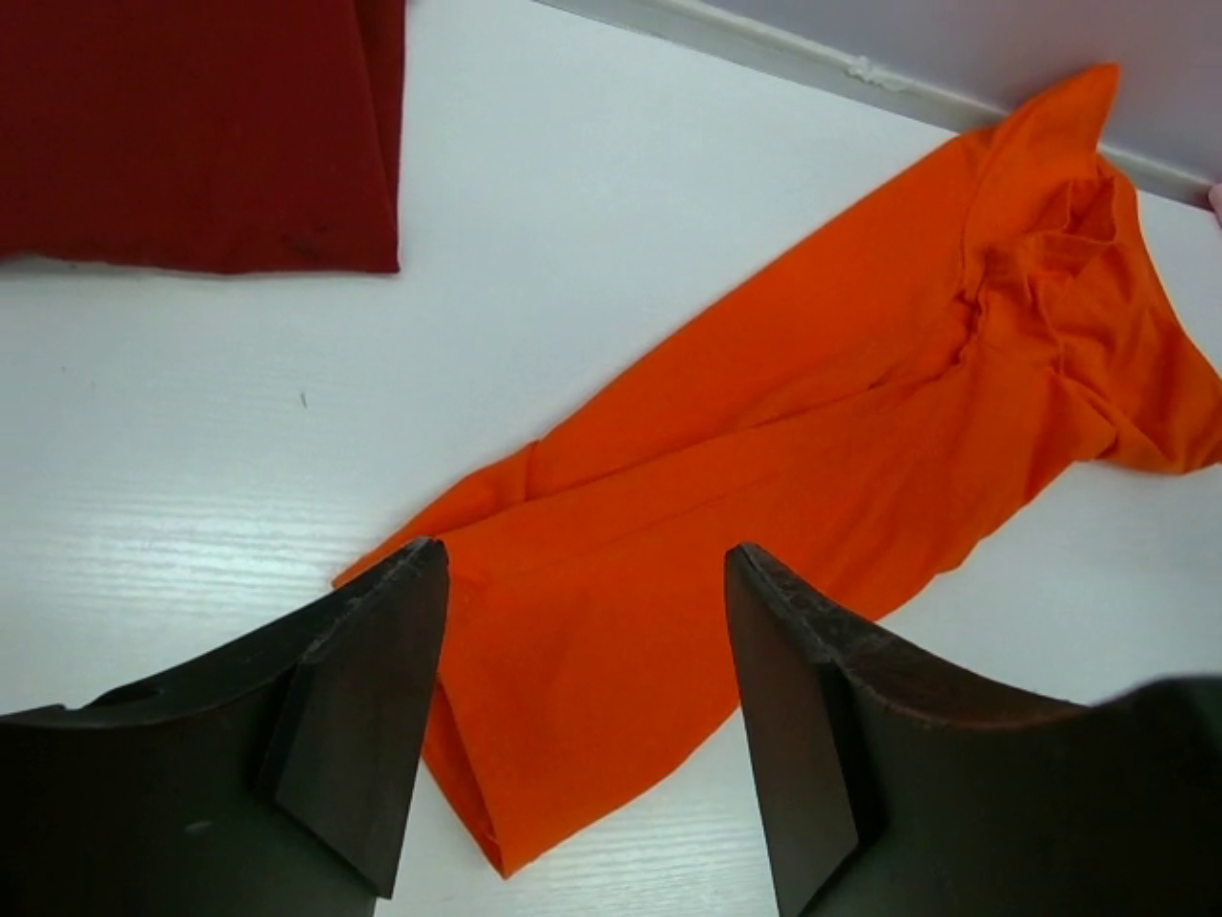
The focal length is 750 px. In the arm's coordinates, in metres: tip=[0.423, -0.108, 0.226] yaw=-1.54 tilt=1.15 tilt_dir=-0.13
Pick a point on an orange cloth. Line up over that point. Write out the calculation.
Orange cloth: at (974, 335)
Spot straight below the gripper: (452, 605)
Error right in the image ≈ 0.308 m
Error up in the image ≈ 0.169 m
Image right, in the arm's axes = (cos(yaw), sin(yaw)) = (cos(-1.54), sin(-1.54)) = (0.031, -1.000)
Image up, in the arm's axes = (-sin(yaw), cos(yaw)) = (1.000, 0.031)
Move = error right · image right + error up · image up = 0.308 · (0.031, -1.000) + 0.169 · (1.000, 0.031) = (0.179, -0.303) m
New position = tip + move = (0.423, -0.108) + (0.179, -0.303) = (0.602, -0.411) m
Length of the move = √(0.179² + (-0.303)²) = 0.352 m
Lined up before the move (within 0.02 m)? 0.352 ≥ 0.02, so no
